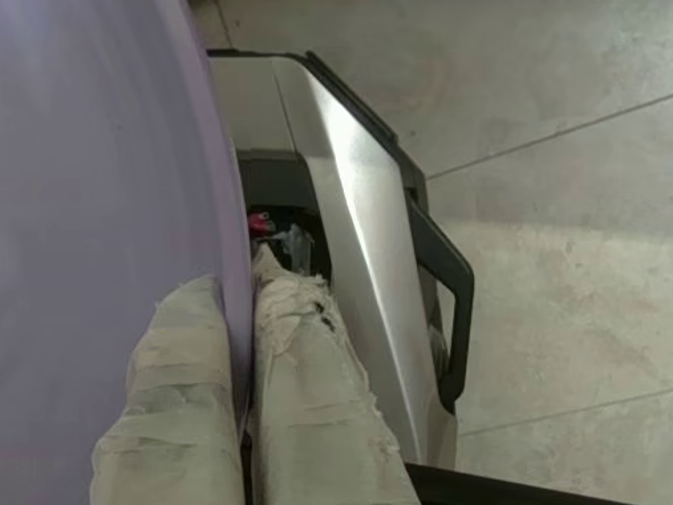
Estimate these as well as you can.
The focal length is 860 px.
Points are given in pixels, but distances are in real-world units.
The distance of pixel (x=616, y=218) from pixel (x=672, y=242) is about 0.067 m.
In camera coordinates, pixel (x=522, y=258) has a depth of 1.121 m.
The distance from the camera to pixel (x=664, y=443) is 1.141 m.
